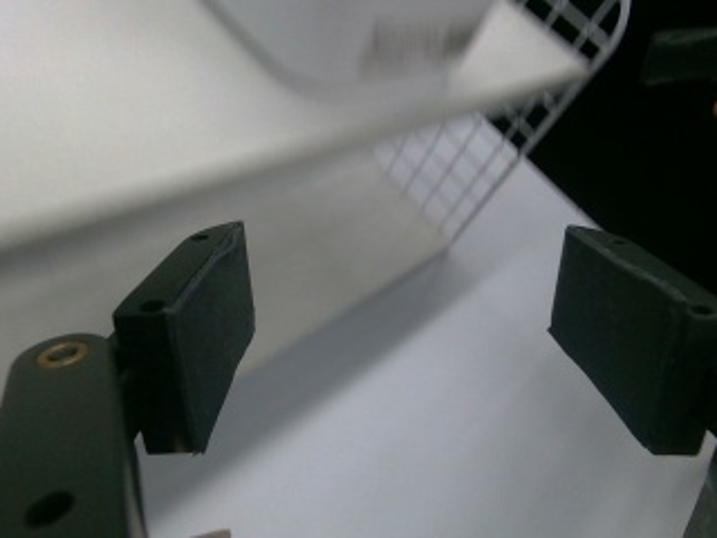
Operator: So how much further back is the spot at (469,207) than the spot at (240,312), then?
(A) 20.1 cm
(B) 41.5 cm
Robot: B
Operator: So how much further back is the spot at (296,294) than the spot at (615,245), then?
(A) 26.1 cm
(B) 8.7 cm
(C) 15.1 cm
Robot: A
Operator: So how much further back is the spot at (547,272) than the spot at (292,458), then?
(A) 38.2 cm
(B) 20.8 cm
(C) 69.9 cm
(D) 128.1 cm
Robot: B
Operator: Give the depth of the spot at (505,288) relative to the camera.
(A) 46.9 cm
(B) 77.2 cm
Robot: A
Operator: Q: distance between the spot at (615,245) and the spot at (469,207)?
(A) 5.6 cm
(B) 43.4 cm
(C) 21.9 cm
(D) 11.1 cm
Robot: B
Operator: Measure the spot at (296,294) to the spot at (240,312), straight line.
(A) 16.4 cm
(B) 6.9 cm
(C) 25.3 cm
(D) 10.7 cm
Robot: C
